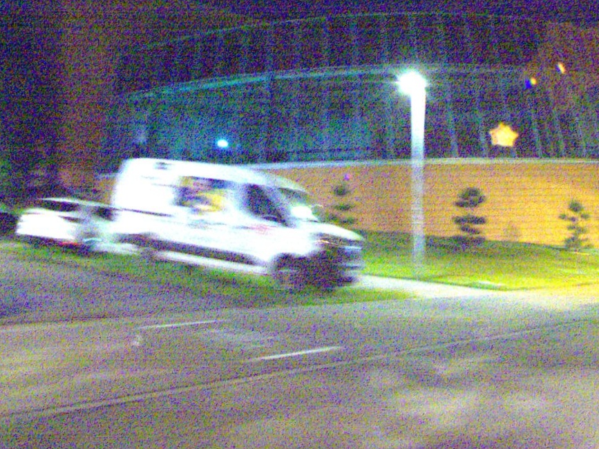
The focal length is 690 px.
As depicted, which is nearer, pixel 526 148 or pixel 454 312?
pixel 454 312

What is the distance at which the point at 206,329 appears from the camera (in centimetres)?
862

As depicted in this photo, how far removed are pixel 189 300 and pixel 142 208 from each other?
4.62 meters

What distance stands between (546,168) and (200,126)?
2511 cm

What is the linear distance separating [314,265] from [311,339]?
16.5ft

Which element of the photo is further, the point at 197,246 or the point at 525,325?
the point at 197,246

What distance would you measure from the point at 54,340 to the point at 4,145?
3026cm

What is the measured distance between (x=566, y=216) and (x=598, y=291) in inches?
714

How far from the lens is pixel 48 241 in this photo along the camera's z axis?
16.5m

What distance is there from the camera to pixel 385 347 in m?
8.11

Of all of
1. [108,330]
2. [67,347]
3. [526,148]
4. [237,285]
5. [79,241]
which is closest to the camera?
[67,347]

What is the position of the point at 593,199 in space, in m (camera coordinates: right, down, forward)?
(14.06, -1.12, 35.55)

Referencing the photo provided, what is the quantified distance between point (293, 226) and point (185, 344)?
20.5 feet

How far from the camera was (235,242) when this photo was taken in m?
14.1

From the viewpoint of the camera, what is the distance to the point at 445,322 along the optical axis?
1041 centimetres

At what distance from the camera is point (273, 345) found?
7.83m

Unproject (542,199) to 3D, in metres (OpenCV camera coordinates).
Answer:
(11.19, -1.08, 34.04)

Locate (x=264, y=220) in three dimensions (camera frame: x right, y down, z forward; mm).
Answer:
(-743, -89, 13873)

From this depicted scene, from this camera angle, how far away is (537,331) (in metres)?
10.00

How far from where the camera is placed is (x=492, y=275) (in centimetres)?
1922

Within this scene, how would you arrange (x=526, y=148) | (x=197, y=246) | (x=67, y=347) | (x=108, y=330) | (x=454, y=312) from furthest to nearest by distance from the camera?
(x=526, y=148), (x=197, y=246), (x=454, y=312), (x=108, y=330), (x=67, y=347)

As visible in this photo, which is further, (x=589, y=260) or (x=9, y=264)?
(x=589, y=260)

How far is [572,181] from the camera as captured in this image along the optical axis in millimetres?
35148
